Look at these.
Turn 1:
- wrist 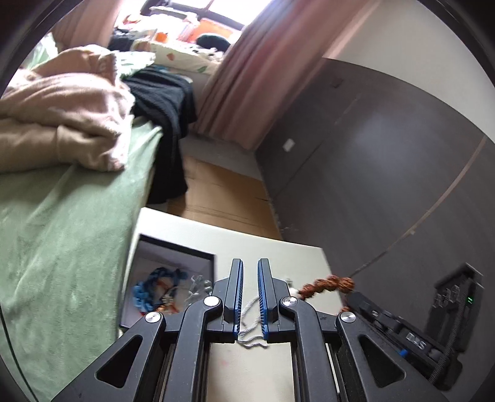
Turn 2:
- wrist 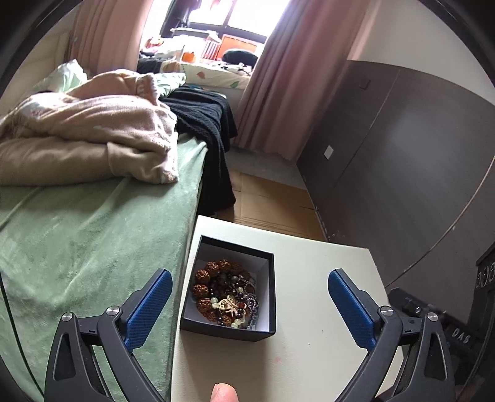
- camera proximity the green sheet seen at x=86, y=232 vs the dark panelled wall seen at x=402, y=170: the green sheet
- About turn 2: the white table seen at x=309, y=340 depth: 230 millimeters
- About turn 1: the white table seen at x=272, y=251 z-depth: 384 millimeters
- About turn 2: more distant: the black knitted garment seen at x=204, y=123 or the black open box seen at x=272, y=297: the black knitted garment
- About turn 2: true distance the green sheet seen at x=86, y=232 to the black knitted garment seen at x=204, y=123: 509 millimeters
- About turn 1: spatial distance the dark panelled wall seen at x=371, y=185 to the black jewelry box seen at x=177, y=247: 798 millimeters
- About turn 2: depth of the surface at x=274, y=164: 1596 millimeters
